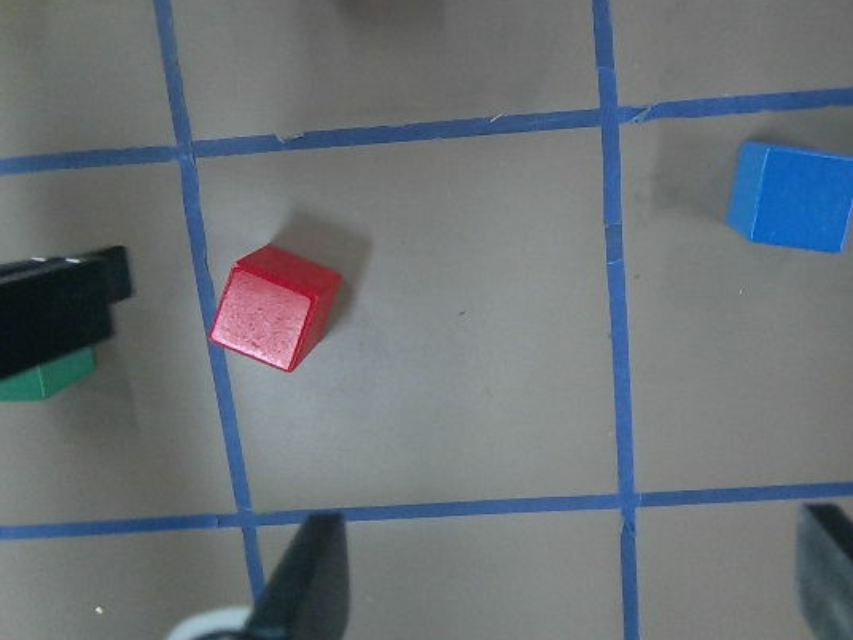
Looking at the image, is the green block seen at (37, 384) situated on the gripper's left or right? left
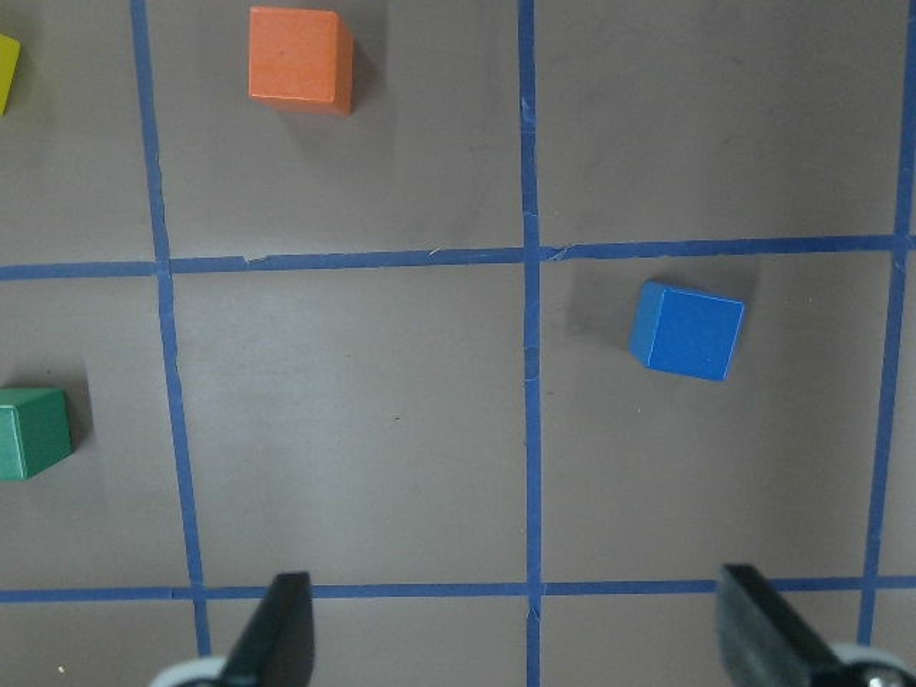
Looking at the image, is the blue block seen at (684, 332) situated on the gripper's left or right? right
